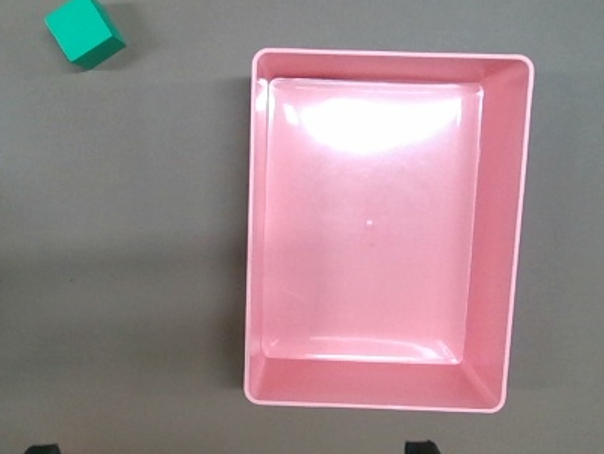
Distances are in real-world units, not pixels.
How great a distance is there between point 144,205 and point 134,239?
39 mm

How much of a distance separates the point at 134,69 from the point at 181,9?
7.7 cm

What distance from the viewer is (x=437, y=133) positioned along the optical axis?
610 millimetres

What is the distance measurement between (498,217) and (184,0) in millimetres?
379

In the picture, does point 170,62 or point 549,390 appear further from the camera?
point 549,390

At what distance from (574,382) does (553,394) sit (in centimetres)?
2.6

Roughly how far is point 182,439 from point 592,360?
46.1 cm

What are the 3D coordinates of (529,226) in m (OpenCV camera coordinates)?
(0.238, -0.001, 0.622)

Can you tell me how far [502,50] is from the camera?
60.0cm

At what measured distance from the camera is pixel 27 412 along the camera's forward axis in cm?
64.0

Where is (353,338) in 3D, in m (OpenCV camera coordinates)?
(0.056, 0.122, 0.637)

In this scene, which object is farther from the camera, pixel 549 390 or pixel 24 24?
pixel 549 390

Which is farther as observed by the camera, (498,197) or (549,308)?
(549,308)

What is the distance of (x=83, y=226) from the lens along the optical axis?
2.018 ft

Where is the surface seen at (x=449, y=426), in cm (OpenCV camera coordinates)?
(16.4, 22.2, 64.9)

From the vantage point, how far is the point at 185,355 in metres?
0.634

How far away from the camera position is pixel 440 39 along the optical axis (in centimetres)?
59.7

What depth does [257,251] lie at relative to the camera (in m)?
0.578

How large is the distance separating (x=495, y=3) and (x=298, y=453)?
52.1 cm

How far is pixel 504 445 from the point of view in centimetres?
65.2

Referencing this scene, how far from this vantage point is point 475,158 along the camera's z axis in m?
0.613
